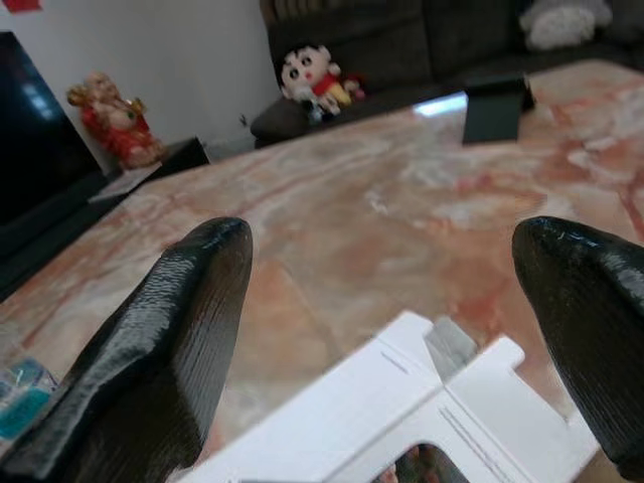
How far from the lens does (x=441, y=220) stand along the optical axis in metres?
0.39

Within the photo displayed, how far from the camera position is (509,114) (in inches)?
19.38

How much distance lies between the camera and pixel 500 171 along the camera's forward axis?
430 millimetres

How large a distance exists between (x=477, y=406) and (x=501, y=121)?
408 millimetres

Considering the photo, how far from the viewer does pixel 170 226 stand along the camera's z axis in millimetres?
615

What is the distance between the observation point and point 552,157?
42.0cm

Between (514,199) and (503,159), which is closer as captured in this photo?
(514,199)

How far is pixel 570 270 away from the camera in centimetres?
7.8

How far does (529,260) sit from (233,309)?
0.07m

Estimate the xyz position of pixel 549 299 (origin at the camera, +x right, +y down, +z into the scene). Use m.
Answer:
(0.050, 0.013, 0.087)

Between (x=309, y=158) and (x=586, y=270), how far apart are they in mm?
620

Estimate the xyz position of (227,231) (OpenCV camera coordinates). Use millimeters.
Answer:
(-19, -1, 88)

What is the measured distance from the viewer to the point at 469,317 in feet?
0.90

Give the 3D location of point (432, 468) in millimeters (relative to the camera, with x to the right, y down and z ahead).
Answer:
(48, 97, 170)

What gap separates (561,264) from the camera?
3.17 inches

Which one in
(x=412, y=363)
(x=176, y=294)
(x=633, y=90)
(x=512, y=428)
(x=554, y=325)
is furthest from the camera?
(x=633, y=90)

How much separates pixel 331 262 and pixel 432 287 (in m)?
0.11

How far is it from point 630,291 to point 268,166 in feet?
2.22

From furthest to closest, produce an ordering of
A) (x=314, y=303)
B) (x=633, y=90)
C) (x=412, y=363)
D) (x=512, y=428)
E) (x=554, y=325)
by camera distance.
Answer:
(x=633, y=90) → (x=314, y=303) → (x=412, y=363) → (x=512, y=428) → (x=554, y=325)

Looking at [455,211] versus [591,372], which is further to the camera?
[455,211]

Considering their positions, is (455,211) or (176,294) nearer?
(176,294)

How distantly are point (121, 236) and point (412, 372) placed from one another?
1.885ft

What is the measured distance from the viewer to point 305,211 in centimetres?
50.2
